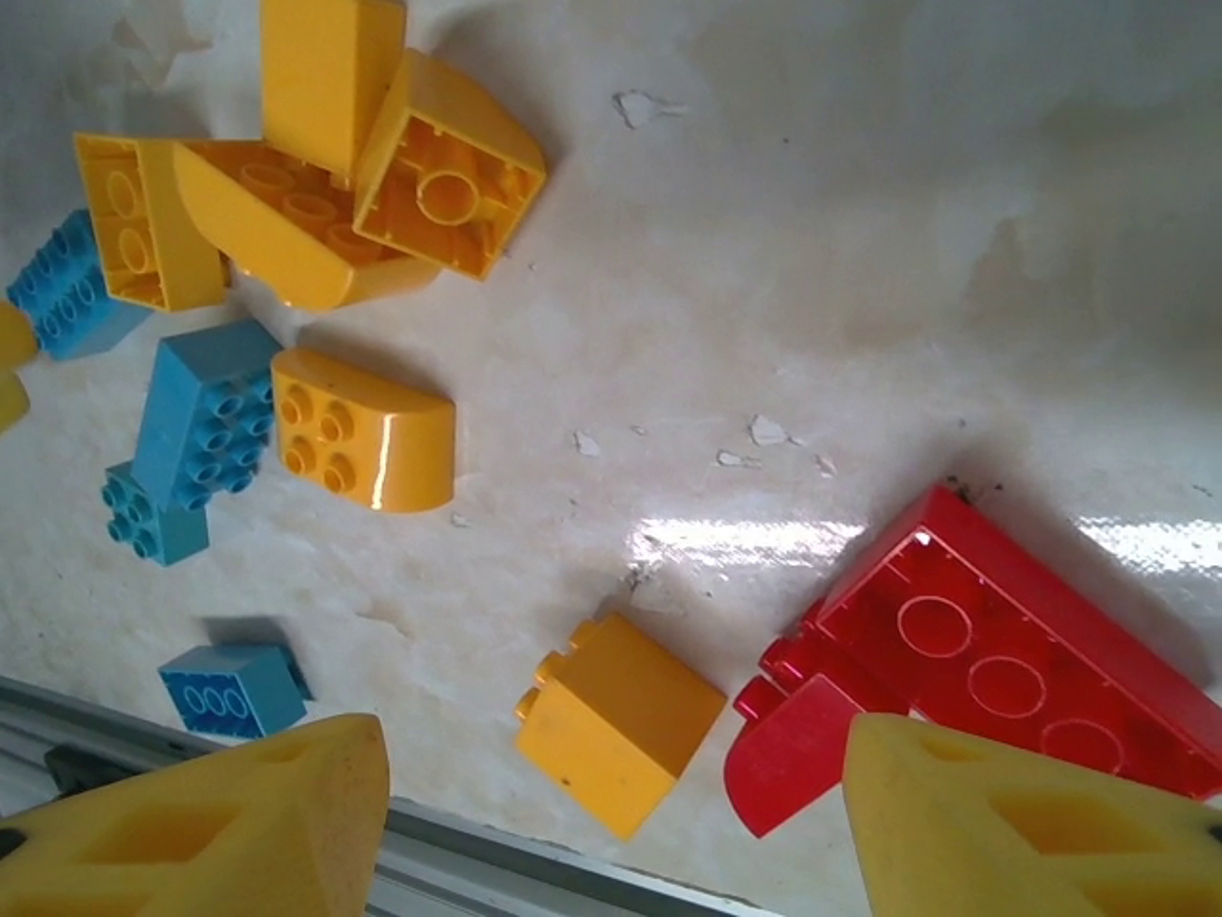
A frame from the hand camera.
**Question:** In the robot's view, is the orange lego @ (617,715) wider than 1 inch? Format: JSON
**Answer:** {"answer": true}

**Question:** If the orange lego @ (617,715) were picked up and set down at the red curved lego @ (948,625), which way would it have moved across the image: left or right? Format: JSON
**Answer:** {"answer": "right"}

